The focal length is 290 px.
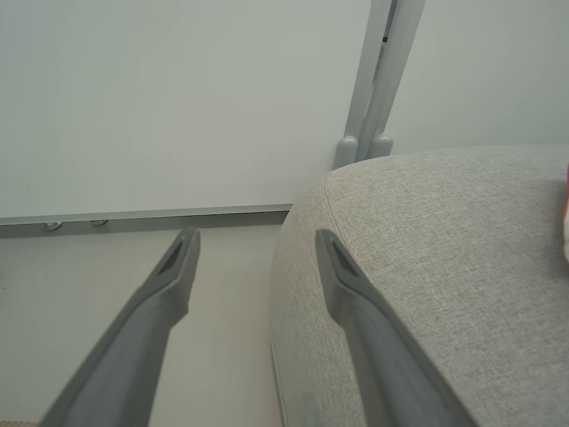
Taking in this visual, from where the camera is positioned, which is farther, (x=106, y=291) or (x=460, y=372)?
(x=106, y=291)

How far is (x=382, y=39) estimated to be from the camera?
1.533ft

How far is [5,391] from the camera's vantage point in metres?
0.376

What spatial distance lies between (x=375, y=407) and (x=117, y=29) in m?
0.509

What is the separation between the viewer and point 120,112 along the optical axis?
453 mm

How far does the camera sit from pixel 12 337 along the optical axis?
437 millimetres

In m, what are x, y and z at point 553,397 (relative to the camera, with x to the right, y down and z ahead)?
(0.117, 0.080, 0.134)

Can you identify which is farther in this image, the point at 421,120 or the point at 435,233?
the point at 421,120

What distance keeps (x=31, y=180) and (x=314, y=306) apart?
0.592 meters

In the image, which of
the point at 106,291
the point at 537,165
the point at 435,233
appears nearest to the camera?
the point at 435,233

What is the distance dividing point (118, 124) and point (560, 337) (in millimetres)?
564

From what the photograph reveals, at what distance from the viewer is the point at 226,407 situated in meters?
0.408

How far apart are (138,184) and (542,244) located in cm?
57.6

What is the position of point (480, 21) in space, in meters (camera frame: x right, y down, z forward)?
(0.302, -0.297, 0.471)

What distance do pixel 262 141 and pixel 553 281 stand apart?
0.444 meters

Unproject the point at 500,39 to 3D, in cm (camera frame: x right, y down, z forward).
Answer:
(34.7, -28.1, 49.5)

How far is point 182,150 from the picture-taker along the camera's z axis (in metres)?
0.518

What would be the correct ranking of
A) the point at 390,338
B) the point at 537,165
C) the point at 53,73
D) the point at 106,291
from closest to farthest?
the point at 390,338 → the point at 537,165 → the point at 53,73 → the point at 106,291

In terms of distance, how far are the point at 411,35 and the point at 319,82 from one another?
0.153m

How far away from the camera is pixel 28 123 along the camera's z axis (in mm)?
430

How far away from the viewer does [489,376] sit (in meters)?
0.146

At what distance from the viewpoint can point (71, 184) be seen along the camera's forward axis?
20.37 inches

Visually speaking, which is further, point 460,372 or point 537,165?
point 537,165
